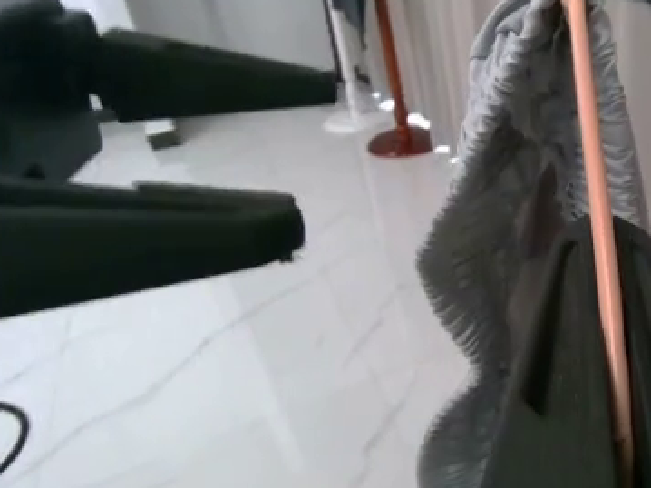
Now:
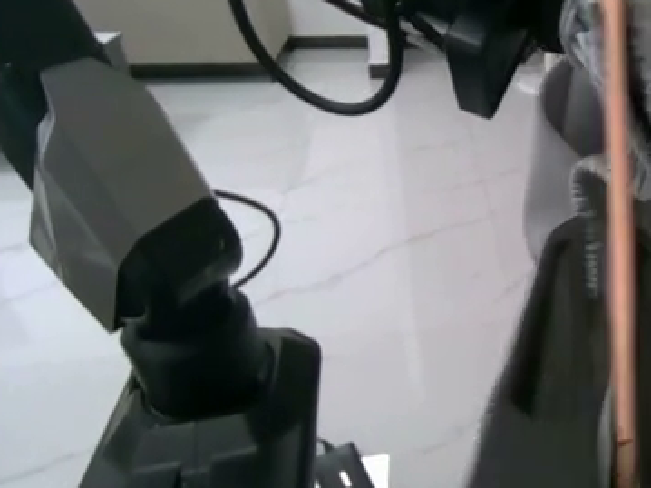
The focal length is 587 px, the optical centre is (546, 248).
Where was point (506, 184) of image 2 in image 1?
[332, 234]
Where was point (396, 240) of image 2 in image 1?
[219, 325]
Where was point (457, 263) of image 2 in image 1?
[295, 333]
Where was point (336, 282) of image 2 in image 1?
[156, 391]
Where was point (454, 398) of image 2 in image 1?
[319, 482]
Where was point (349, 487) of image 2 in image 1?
out of view
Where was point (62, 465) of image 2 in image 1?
out of view
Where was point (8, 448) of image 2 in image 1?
out of view
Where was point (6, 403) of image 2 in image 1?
out of view
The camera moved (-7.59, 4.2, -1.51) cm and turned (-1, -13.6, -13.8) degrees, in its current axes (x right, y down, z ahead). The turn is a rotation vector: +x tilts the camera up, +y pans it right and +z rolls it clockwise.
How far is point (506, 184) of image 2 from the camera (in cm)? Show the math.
Match in image 1: (332, 234)
Lens distortion: small
Without the rotation = (332, 234) rotated by (1, 13.6, 13.8) degrees = (488, 193)
Parallax in x = 488 − 506 = -18 px
Pixels from centre = 488 − 546 = -58 px
Depth = (focal length × move right − pixels from centre × move ahead) / parallax = (587 × (-7.59) − (-58) × (-1.51)) / (-18) = (-4455.33 − 87.58) / (-18) = -4542.91 / (-18) = 252.4 cm
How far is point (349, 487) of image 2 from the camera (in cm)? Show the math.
Match in image 1: out of view, so can't triangulate
Depth by eye ≈ 122.9 cm
